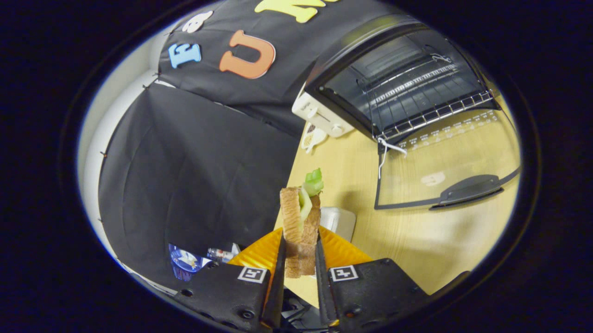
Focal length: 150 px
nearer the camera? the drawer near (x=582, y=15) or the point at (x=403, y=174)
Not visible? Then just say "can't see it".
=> can't see it
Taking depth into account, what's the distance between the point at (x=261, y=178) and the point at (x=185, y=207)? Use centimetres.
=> Roughly 50.7 centimeters.
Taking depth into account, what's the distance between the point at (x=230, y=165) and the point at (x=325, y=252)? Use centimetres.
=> Roughly 76.6 centimeters.
